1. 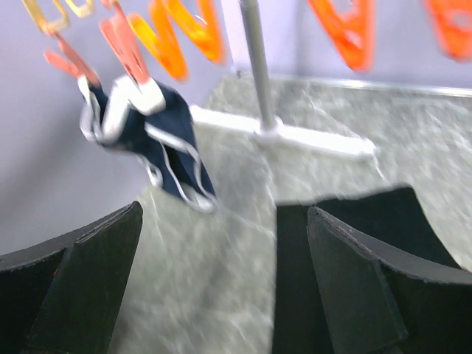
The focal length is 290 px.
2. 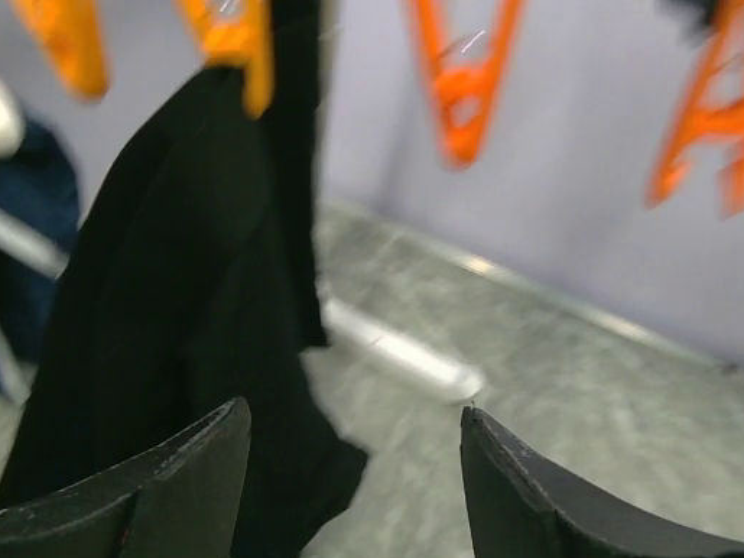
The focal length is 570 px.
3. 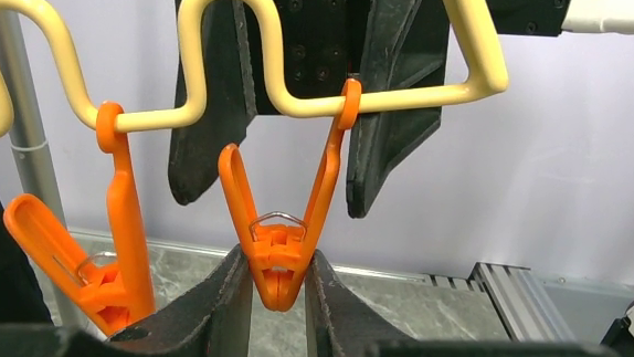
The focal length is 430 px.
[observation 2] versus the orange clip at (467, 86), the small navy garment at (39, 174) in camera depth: farther
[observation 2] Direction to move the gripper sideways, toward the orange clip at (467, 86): right.
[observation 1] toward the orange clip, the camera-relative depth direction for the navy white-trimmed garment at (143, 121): closer
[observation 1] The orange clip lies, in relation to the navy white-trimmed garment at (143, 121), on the right side of it in the image.
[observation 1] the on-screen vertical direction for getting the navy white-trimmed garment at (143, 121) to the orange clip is up
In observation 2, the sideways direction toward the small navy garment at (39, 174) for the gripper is left.
